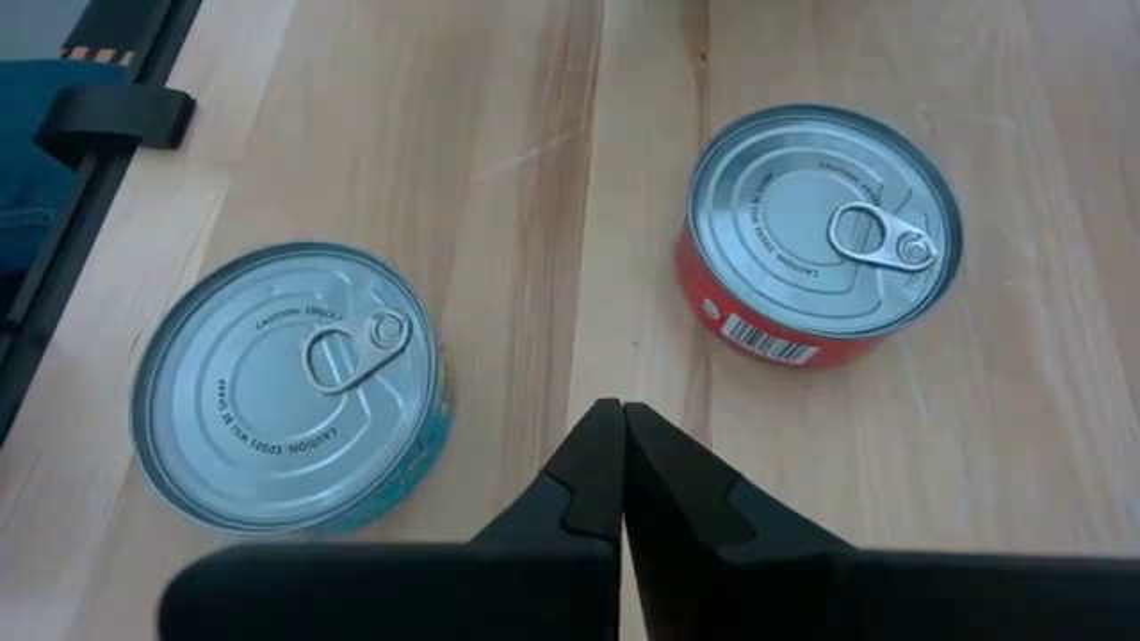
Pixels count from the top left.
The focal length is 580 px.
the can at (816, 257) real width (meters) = 0.083
